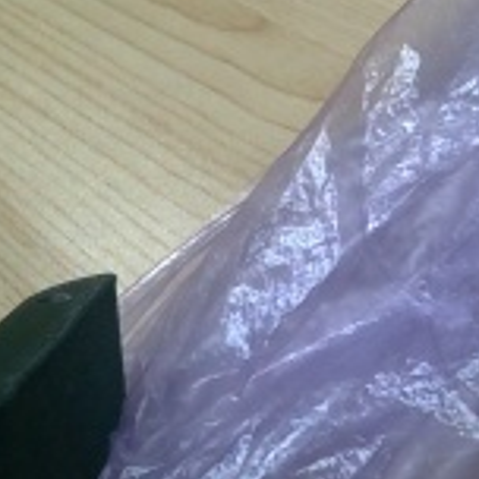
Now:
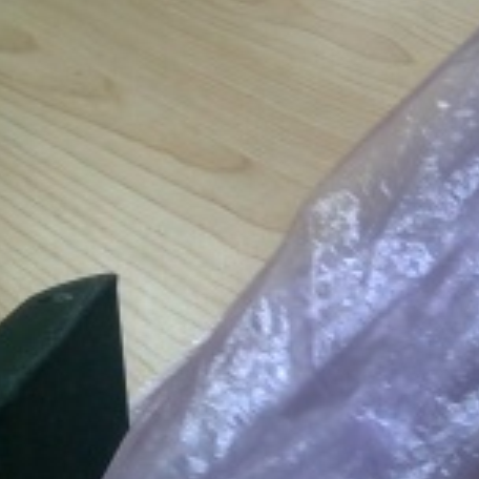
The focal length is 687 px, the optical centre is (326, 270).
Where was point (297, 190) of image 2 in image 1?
[321, 53]
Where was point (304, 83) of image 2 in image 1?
out of view
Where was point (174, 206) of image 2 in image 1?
[185, 65]
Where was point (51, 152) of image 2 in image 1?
[41, 4]
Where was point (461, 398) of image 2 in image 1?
out of view
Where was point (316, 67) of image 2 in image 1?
out of view
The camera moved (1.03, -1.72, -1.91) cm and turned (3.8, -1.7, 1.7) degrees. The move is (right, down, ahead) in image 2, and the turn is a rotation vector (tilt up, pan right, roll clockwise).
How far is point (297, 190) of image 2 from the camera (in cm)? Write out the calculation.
Same point in image 1: (321, 53)
Lens distortion: small
With the camera's turn undone = (321, 53) rotated by (-3.8, 1.7, -1.7) degrees = (336, 102)
Disparity in y = 102 − 190 = -88 px
Pixels from centre = 102 − 270 = -168 px
Depth = (focal length × move down − pixels from centre × move ahead) / disparity = (687 × (-1.72) − (-168) × (-1.91)) / (-88) = (-1181.64 − 320.88) / (-88) = -1502.52 / (-88) = 17.1 cm
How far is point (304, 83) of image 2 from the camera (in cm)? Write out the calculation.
Same point in image 1: out of view, so can't triangulate
Depth by eye ≈ 19.0 cm
